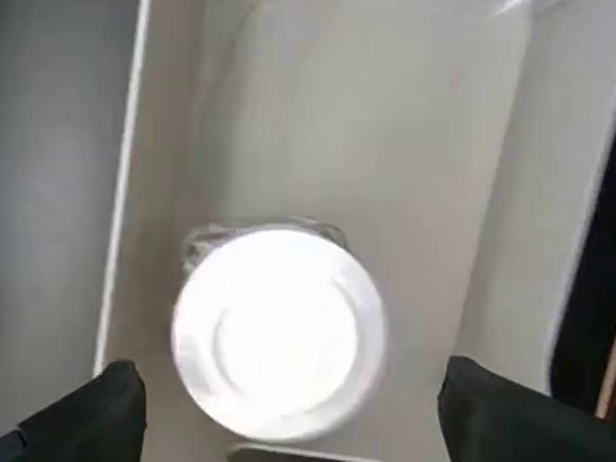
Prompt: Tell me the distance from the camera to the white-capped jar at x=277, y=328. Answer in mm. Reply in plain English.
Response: Approximately 107 mm.

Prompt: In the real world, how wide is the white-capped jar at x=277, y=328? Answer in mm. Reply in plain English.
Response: roughly 43 mm

